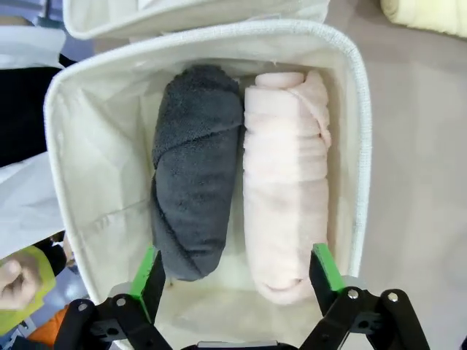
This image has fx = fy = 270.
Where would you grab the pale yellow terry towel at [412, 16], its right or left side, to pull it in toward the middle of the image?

left

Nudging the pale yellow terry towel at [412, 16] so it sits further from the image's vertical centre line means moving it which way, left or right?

right

